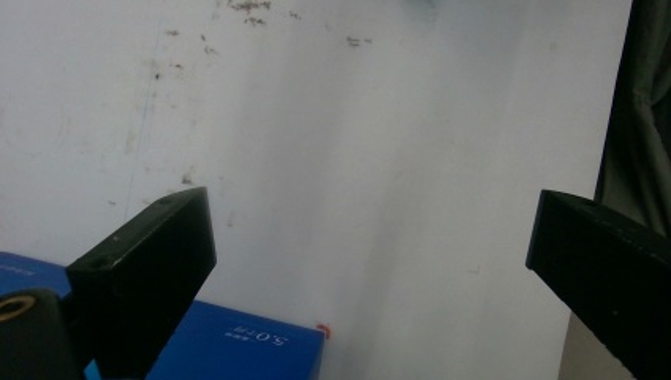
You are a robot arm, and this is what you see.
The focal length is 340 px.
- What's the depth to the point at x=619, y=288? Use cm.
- Depth: 6.6 cm.
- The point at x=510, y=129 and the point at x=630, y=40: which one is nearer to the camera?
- The point at x=510, y=129 is closest.
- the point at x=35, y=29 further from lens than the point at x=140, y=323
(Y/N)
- Y.
